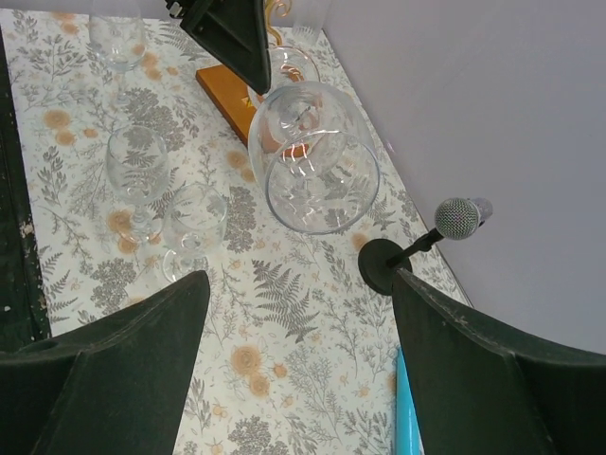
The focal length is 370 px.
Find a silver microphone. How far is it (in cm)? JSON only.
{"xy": [459, 217], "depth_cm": 43.4}
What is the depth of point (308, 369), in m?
0.589
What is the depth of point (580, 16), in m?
0.526
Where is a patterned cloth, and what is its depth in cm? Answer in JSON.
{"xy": [295, 364], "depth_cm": 58.5}
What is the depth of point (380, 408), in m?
0.604
